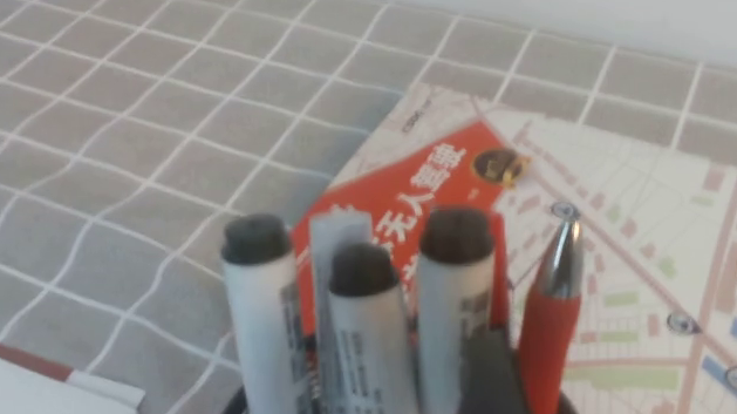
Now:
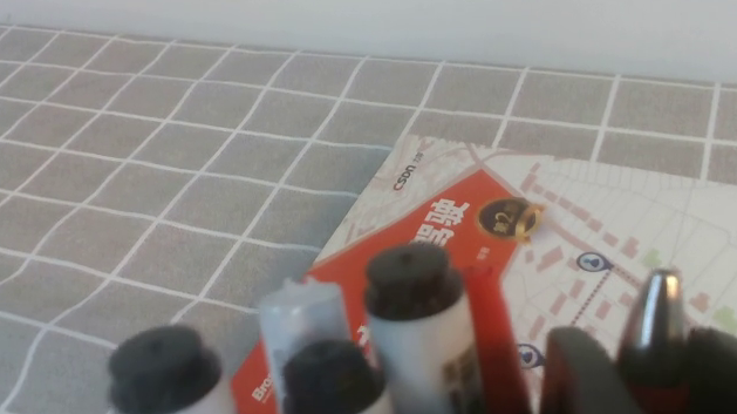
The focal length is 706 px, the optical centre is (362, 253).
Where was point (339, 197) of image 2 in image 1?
[352, 132]
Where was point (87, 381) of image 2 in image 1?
[127, 268]
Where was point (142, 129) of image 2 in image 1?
[178, 50]
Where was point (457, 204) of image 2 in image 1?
[456, 149]
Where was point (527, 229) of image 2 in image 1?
[513, 177]
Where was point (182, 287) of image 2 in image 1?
[210, 198]
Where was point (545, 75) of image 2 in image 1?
[550, 38]
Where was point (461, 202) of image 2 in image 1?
[459, 148]
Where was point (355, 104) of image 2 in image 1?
[375, 48]
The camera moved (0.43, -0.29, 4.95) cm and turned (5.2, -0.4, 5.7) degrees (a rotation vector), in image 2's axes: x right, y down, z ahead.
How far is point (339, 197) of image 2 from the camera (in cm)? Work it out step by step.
Same point in image 1: (352, 132)
Lens distortion: small
Corrected for the turn = (352, 132) rotated by (-5.2, 0.4, -5.7) degrees = (348, 198)
Parallax in x = 348 - 339 = 9 px, too small to triangulate
Estimated depth ≈ 35.3 cm
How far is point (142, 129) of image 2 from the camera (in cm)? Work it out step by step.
Same point in image 1: (178, 50)
Lens distortion: small
Corrected for the turn = (178, 50) rotated by (-5.2, 0.4, -5.7) degrees = (171, 136)
Parallax in x = 171 - 142 = 29 px
Pixels from centre = 171 - 362 = -191 px
Depth = (focal length * move right - pixels from centre * move ahead) / parallax = (706 * 0.43 - (-191) * 4.95) / 29 = (303.58 - (-945.45)) / 29 = 1249.03 / 29 = 43.1 cm
